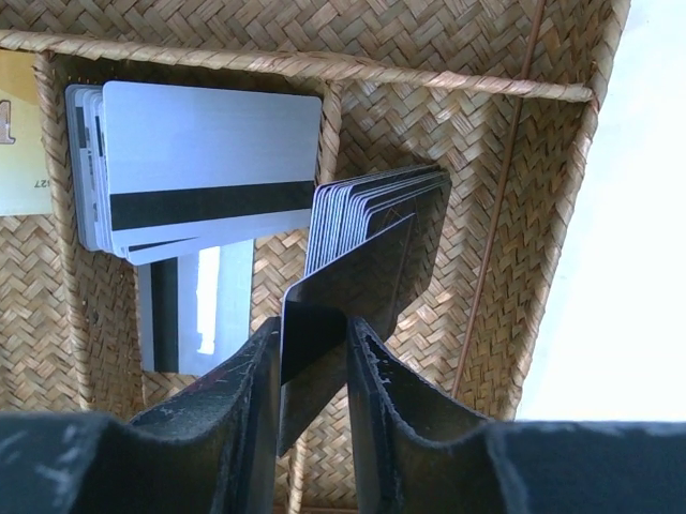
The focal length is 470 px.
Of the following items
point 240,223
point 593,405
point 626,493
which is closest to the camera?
point 626,493

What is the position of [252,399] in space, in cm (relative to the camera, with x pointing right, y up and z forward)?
(-1.6, -2.6, 8.2)

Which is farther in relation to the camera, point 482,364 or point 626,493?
point 482,364

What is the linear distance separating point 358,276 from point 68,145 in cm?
9.9

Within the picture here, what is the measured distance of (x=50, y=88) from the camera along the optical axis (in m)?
0.13

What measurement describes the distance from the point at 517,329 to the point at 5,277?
0.763 ft

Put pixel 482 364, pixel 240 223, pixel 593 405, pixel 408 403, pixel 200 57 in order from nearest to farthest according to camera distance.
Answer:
pixel 408 403 < pixel 200 57 < pixel 240 223 < pixel 482 364 < pixel 593 405

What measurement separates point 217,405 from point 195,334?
158 millimetres

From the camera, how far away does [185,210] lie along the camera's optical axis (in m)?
0.17

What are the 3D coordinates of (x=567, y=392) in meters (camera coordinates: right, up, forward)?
(0.127, -0.077, 0.264)

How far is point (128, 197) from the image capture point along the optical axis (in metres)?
0.15

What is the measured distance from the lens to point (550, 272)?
175 mm

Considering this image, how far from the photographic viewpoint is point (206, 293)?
21.8cm

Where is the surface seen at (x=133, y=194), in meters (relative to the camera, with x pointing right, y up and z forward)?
(-0.070, 0.021, 0.151)

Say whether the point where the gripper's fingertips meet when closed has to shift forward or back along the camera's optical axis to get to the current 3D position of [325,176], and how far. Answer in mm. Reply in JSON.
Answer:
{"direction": "forward", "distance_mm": 46}

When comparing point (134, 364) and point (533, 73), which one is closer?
point (533, 73)

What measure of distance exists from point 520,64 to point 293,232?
0.391 ft

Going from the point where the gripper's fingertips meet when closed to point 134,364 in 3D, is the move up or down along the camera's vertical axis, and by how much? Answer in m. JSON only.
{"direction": "down", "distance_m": 0.032}

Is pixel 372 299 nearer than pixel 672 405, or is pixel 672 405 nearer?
pixel 372 299

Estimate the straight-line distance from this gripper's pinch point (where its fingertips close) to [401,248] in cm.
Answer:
4.3

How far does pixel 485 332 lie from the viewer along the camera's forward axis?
22.2 centimetres

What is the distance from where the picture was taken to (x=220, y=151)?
166 mm

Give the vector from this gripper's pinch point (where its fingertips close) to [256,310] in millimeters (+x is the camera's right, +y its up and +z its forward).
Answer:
(-33, -5, 78)

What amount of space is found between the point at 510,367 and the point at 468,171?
0.09 metres

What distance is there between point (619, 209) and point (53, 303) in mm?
275

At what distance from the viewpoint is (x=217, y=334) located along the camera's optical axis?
0.23 meters

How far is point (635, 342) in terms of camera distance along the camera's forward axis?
25.4cm
